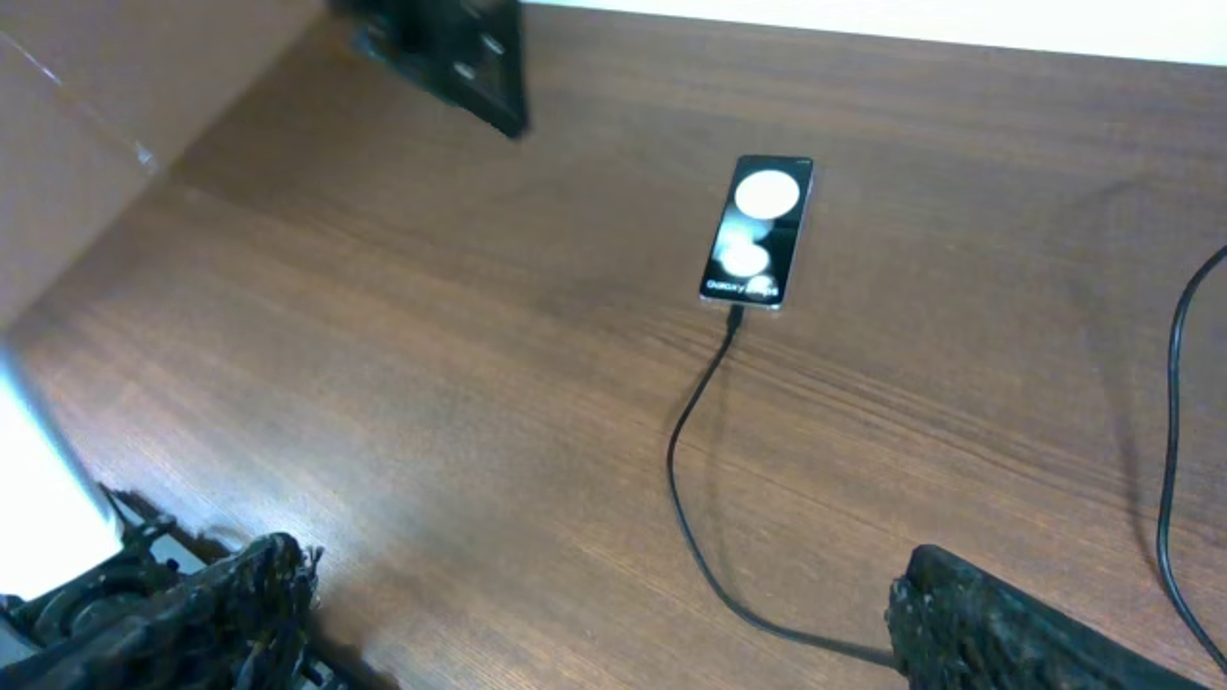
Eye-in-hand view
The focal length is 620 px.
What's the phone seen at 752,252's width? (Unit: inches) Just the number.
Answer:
2.8
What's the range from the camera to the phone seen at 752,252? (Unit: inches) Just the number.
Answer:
21.3
